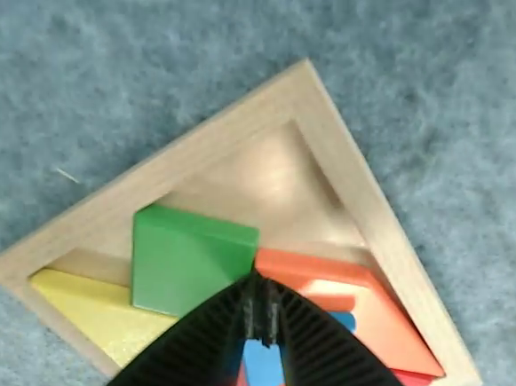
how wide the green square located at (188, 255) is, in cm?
Just about 3.2 cm.
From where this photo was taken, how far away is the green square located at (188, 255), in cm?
Estimated at 11.7 cm.
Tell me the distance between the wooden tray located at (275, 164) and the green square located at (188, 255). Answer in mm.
approx 37 mm
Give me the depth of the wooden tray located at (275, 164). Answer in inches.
4.3 in.
